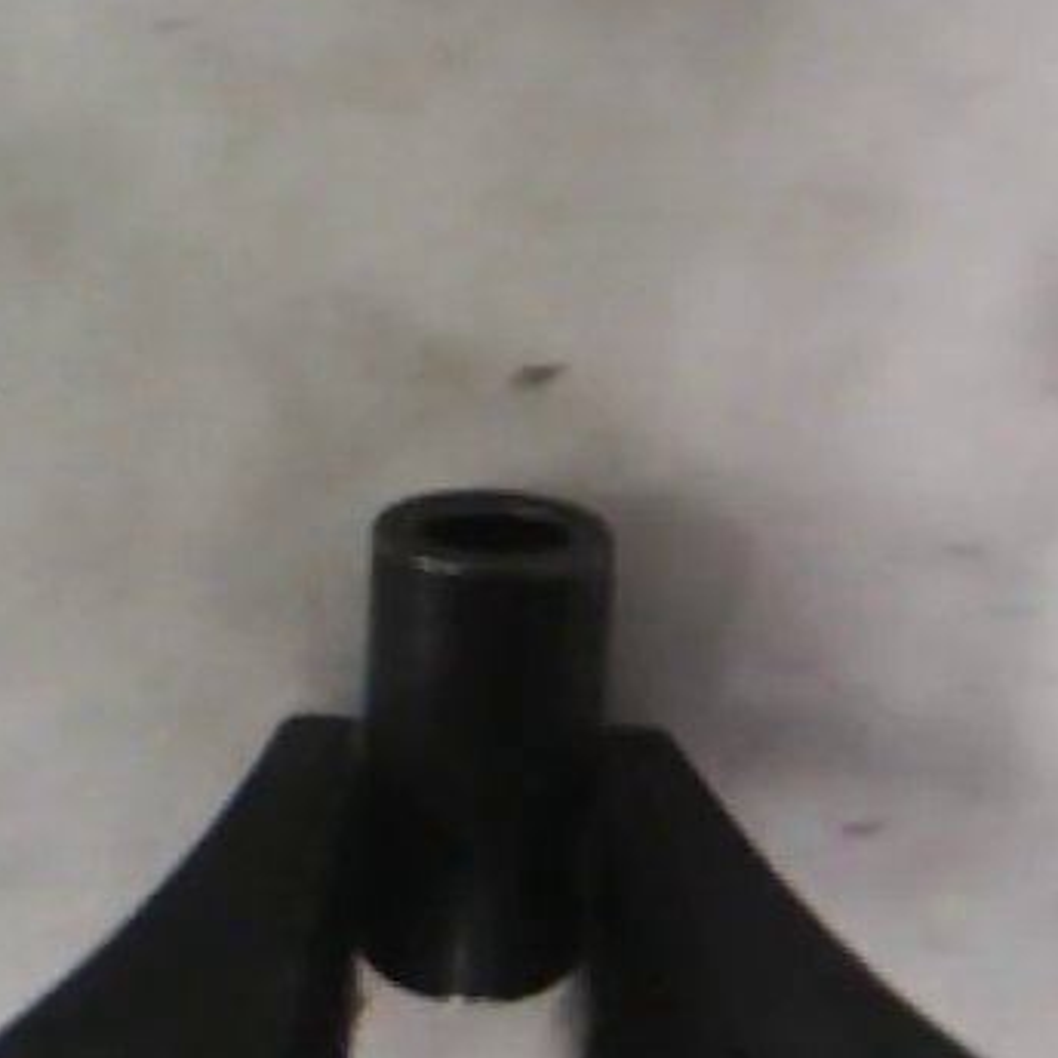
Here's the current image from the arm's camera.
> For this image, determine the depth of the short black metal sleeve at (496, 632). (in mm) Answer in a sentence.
The distance between the lens and the short black metal sleeve at (496, 632) is 101 mm.
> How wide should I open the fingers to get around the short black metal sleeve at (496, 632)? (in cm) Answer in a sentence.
In reality, the short black metal sleeve at (496, 632) is 1.6 cm wide.
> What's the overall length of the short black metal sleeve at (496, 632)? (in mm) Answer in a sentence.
The length of the short black metal sleeve at (496, 632) is about 36 mm.
